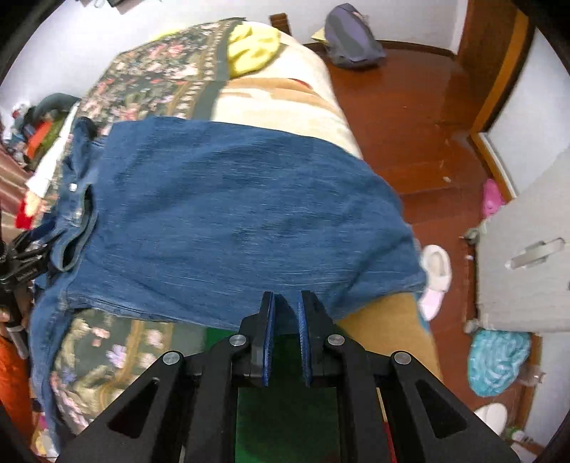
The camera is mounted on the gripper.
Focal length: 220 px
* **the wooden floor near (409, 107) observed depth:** 0.83 m.
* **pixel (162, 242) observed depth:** 0.13 m.
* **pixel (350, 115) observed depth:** 0.85 m.
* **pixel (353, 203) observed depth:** 0.16 m.
